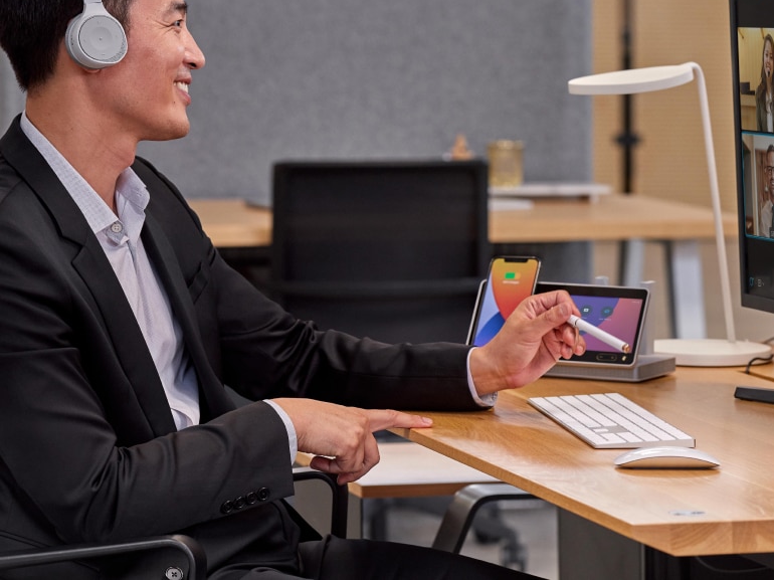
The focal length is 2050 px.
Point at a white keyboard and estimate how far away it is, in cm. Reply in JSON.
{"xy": [610, 421], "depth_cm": 251.0}
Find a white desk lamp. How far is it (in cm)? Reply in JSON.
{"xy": [657, 83], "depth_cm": 295.3}
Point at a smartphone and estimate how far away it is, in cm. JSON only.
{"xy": [502, 295], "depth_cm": 284.2}
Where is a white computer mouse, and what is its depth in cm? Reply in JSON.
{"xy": [666, 457], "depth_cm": 226.8}
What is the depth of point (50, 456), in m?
2.19
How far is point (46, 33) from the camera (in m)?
2.39
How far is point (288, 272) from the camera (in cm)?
397.2
